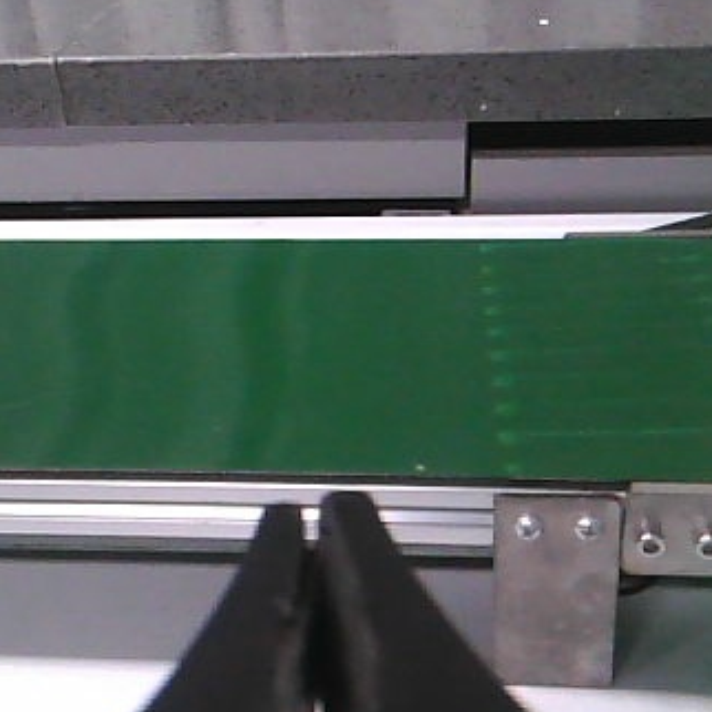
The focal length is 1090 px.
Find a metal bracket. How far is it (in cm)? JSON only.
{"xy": [558, 540], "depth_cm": 29.5}
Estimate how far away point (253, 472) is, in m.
0.304
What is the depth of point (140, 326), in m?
0.380
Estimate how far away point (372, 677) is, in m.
0.079
